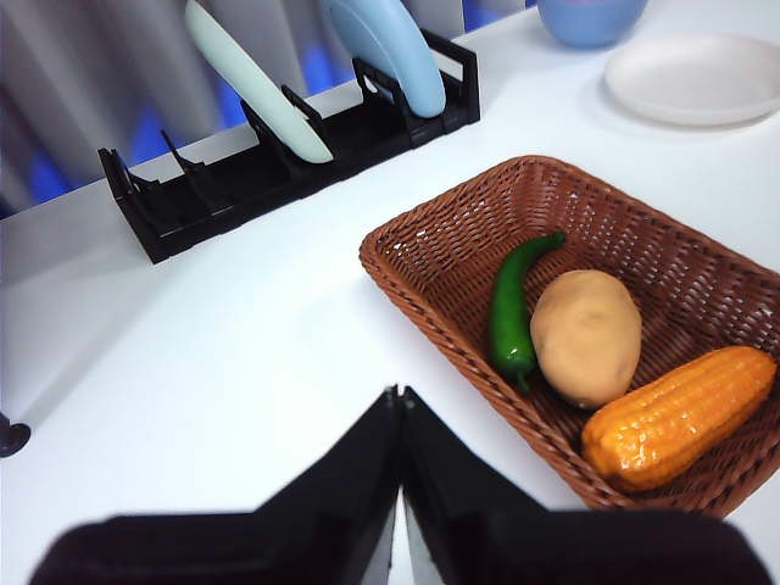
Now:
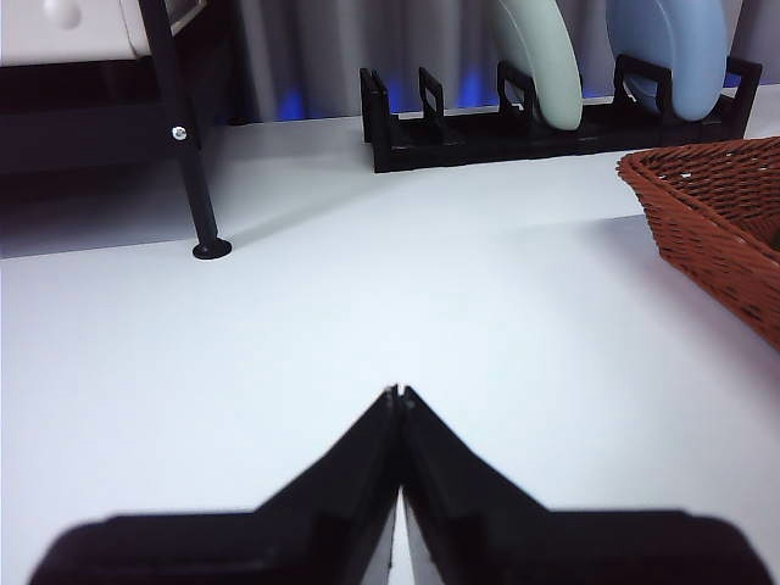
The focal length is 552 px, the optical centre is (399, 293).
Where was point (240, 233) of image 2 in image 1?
[33, 407]
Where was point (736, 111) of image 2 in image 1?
[467, 93]
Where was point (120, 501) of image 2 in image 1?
out of view
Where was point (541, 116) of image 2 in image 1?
[296, 156]
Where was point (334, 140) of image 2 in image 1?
[102, 222]
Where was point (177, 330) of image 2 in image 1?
[9, 562]
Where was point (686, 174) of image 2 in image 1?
[421, 232]
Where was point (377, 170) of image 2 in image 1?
[154, 260]
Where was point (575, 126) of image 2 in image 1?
[330, 158]
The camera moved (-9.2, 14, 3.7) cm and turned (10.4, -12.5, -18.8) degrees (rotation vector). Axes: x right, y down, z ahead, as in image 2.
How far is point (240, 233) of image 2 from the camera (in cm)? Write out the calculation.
In image 1: (33, 407)
Lens distortion: small
Corrected for the turn = (33, 407) rotated by (-10.4, 12.5, 18.8) degrees = (146, 397)
Parallax in y = 397 - 233 = 164 px
Pixels from centre = 397 - 293 = 104 px
Depth = (focal length * move down - pixels from centre * move ahead) / parallax = (552 * 14 - 104 * 3.7) / 164 = (7728 - 384.8) / 164 = 7343.2 / 164 = 44.8 cm
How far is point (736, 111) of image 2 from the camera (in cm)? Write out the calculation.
In image 1: (467, 93)
Lens distortion: small
Corrected for the turn = (467, 93) rotated by (-10.4, 12.5, 18.8) degrees = (634, 243)
Parallax in y = 243 - 111 = 132 px
Pixels from centre = 243 - 293 = -50 px
Depth = (focal length * move down - pixels from centre * move ahead) / parallax = (552 * 14 - (-50) * 3.7) / 132 = (7728 - (-185)) / 132 = 7913 / 132 = 59.9 cm
